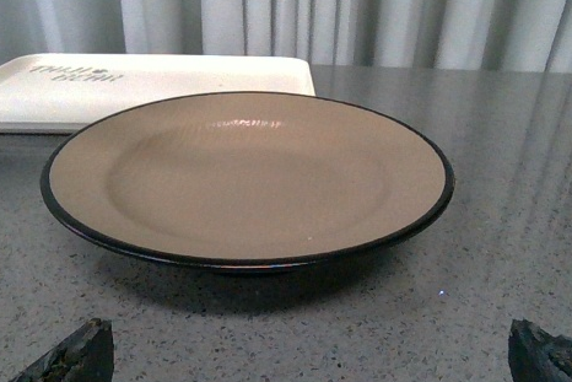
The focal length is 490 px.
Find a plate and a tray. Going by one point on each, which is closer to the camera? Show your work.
Plate: pixel (228, 181), depth: about 32.0 cm
Tray: pixel (52, 92), depth: about 55.2 cm
Comparison: 32.0 < 55.2
Closer to the camera: plate
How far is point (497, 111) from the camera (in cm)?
52.1
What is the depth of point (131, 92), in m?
0.557
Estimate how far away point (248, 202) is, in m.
0.300
